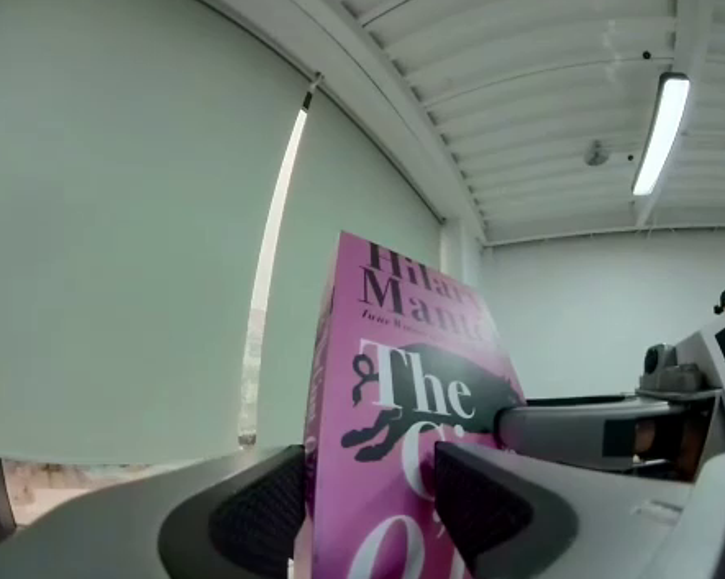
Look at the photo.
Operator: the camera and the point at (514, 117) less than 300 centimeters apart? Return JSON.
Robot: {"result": true}
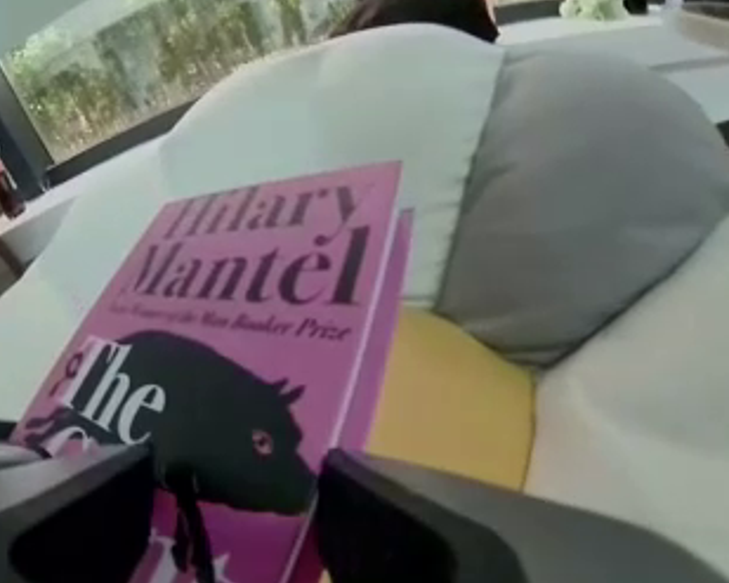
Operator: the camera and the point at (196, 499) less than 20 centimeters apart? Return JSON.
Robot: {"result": true}
